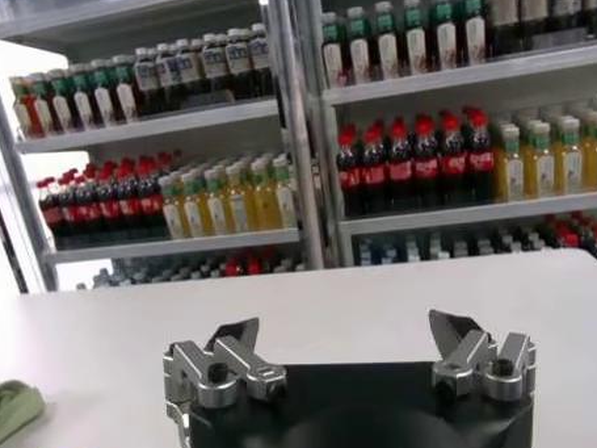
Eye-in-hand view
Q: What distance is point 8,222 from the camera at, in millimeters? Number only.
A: 2331
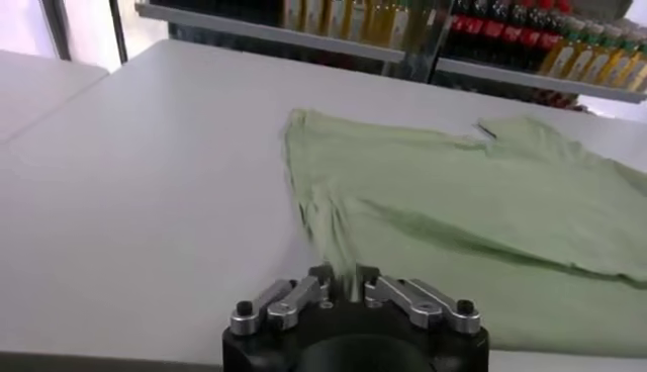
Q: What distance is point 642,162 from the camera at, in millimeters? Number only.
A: 595
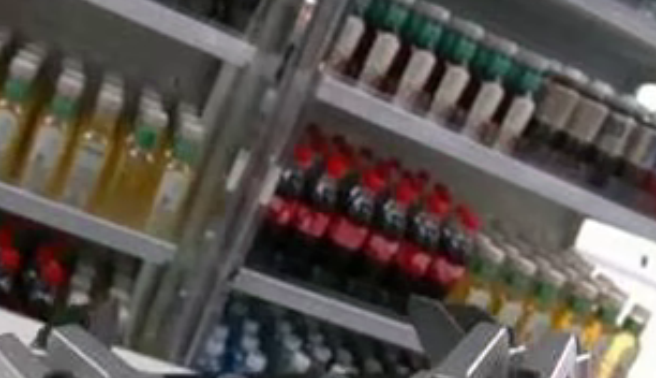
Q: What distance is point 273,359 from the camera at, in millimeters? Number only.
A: 1358
